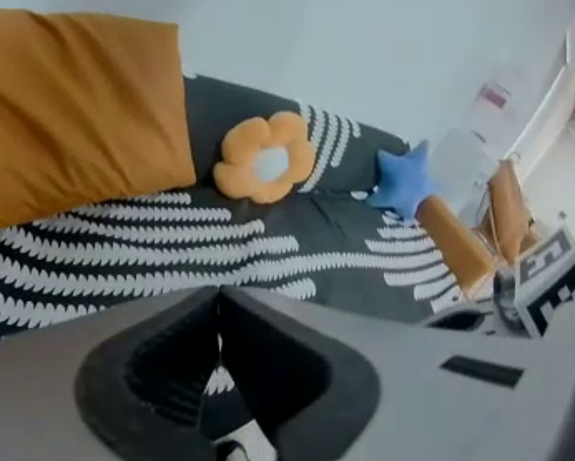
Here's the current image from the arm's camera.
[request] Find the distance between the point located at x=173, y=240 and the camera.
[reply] around 20 inches
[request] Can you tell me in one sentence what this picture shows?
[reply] A dark gripper reaches toward a black-and-white patterned sofa with several colourful cushions on it, against a pale wall.
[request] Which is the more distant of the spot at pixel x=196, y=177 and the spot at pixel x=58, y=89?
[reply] the spot at pixel x=196, y=177
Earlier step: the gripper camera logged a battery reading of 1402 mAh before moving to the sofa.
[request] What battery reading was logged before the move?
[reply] 1402 mAh
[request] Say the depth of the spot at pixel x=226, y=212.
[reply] around 26 inches
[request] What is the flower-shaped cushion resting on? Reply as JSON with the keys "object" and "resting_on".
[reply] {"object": "flower-shaped cushion", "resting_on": "sofa"}
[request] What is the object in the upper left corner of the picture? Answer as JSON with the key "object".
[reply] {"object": "orange-brown cushion"}
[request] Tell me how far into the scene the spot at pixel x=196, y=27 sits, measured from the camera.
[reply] around 17 inches
